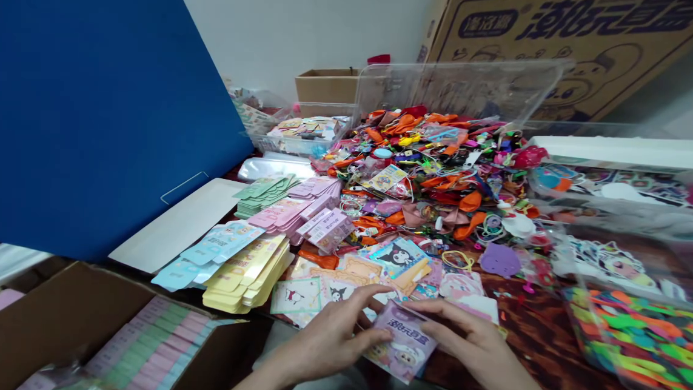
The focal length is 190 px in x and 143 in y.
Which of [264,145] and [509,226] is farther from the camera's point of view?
[264,145]

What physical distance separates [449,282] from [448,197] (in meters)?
0.224

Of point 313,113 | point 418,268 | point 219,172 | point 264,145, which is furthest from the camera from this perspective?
point 313,113

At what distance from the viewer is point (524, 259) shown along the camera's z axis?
1.420ft

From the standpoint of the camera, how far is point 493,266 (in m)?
0.419

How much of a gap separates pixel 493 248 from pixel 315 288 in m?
0.375

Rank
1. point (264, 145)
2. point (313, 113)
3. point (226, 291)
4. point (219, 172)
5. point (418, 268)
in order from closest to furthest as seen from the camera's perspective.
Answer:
point (226, 291), point (418, 268), point (219, 172), point (264, 145), point (313, 113)

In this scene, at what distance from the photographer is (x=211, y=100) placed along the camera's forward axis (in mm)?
454

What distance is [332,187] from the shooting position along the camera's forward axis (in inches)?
19.75

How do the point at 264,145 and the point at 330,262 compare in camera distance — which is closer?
the point at 330,262

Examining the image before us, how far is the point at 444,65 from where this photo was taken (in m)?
0.581

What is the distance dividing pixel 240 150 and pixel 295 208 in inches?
16.41

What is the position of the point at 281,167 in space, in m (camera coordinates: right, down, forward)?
(-0.213, -0.117, 0.589)

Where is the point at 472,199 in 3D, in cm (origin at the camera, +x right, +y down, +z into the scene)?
(25.1, 1.2, 43.4)

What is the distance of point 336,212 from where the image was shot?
0.394m

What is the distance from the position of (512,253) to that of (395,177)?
0.986 ft

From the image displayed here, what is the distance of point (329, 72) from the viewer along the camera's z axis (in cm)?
90.5

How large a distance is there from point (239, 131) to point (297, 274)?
1.959ft

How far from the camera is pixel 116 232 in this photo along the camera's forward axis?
1.248ft

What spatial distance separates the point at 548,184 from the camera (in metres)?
0.483

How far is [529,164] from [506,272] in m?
0.283

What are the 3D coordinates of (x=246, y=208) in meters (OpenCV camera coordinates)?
(-0.241, 0.043, 0.426)

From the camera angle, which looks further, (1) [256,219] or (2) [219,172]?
(2) [219,172]
